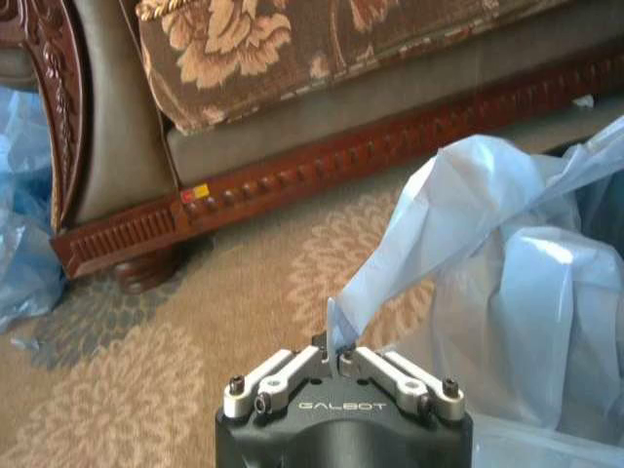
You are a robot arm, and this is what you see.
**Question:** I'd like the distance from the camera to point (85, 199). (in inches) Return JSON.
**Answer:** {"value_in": 24.6}

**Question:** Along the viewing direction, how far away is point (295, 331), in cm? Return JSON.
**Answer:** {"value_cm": 55.6}

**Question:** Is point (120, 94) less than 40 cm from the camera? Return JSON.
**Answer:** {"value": false}

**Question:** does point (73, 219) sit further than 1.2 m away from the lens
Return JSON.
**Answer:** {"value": false}

